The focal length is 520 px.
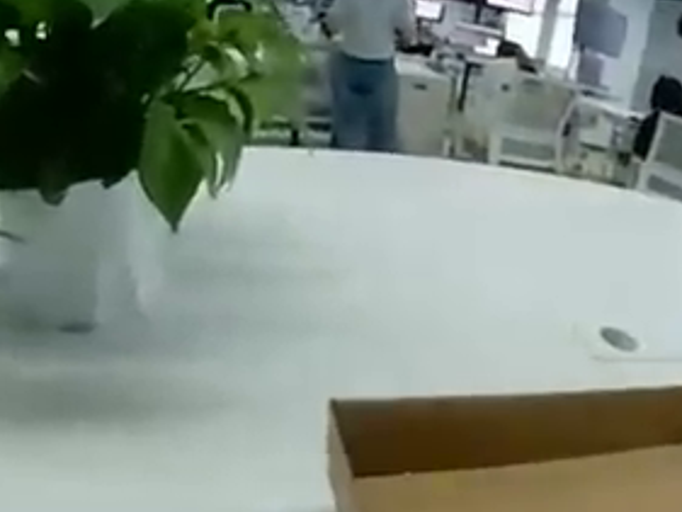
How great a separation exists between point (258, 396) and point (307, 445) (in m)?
0.053

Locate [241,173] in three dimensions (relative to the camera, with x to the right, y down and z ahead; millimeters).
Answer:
(-148, -127, 762)

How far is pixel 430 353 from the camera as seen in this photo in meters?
0.390

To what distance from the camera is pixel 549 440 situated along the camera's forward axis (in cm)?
23.5

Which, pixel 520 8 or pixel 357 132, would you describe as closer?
pixel 357 132

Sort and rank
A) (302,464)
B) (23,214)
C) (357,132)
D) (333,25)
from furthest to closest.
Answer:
(357,132) → (333,25) → (23,214) → (302,464)

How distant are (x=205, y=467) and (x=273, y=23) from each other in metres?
0.341

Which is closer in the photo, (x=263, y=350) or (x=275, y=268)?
(x=263, y=350)

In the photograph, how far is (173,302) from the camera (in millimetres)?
427

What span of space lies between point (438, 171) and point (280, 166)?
265 millimetres

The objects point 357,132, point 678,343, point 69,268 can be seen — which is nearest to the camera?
point 69,268

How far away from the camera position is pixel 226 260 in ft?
1.645

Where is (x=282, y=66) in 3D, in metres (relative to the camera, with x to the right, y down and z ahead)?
(-0.050, -0.162, 0.418)

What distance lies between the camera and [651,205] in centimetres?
93.2

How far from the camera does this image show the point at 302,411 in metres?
0.321

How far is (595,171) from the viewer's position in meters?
3.792

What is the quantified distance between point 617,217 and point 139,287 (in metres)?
0.753

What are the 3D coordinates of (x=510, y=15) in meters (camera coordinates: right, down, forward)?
(1.162, -1.790, 3.312)

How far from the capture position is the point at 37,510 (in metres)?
0.225

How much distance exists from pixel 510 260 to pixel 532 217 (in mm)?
186

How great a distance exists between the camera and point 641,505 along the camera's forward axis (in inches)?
7.57

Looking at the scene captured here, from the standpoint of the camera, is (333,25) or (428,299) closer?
(428,299)

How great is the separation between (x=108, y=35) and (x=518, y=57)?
2892mm
